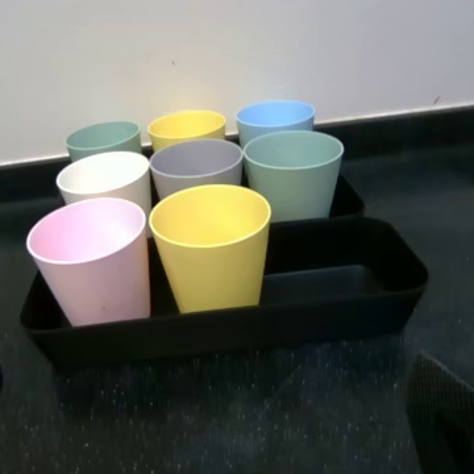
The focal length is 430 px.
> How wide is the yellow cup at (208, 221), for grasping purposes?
about 6.3 cm
